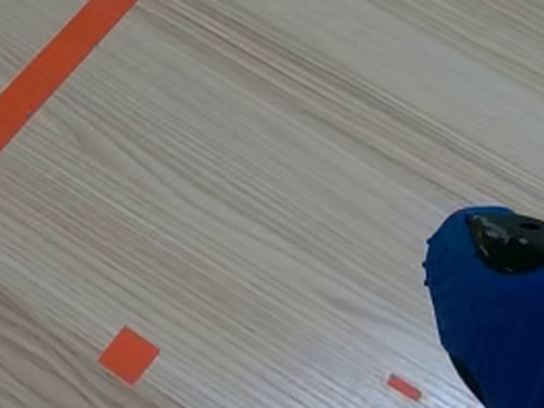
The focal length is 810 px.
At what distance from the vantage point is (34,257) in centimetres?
34.8

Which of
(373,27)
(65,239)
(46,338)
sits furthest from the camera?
(373,27)

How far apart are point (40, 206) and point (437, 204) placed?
0.191 m

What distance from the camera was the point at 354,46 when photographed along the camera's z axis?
440mm

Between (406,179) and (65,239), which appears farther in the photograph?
(406,179)

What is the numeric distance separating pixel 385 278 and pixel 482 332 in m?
0.281

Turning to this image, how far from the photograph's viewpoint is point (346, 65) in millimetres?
434

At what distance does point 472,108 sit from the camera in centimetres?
43.9

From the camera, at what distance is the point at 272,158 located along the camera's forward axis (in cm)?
39.7

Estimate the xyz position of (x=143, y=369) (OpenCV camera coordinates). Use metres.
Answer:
(-0.054, 0.070, 0.337)

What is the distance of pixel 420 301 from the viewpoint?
0.382 m

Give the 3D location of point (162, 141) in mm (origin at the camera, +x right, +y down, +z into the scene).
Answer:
(-53, -30, 388)

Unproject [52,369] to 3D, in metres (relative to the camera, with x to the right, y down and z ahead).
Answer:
(-0.091, 0.069, 0.328)

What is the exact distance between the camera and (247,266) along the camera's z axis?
37.0 centimetres

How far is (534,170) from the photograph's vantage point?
0.430 metres

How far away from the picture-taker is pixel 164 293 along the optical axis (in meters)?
0.355

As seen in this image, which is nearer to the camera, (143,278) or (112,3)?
(143,278)

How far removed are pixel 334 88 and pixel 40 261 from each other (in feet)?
0.576

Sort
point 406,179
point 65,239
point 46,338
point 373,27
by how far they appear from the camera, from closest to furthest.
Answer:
point 46,338, point 65,239, point 406,179, point 373,27

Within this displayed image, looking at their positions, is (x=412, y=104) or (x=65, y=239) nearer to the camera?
(x=65, y=239)

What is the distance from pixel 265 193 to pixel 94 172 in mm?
82

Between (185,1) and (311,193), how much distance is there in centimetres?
12.6

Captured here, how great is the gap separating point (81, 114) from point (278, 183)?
100 mm
